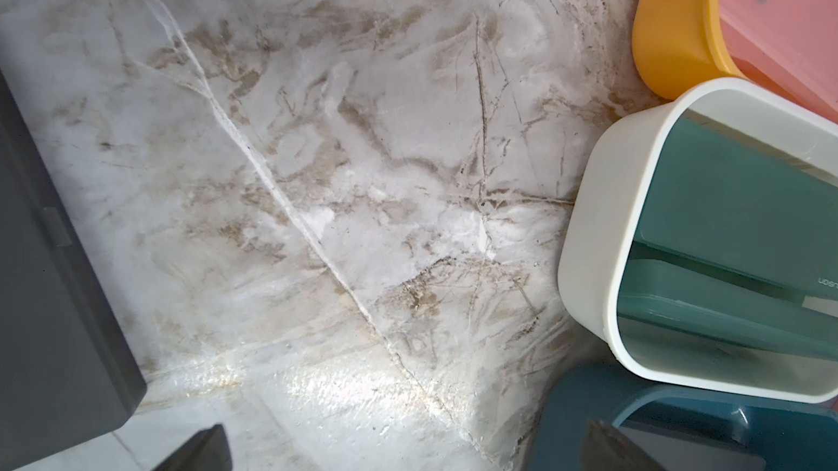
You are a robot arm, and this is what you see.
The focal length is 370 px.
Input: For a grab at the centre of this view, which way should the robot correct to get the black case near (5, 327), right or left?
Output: Left
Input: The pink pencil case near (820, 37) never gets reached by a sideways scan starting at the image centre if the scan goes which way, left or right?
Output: Left
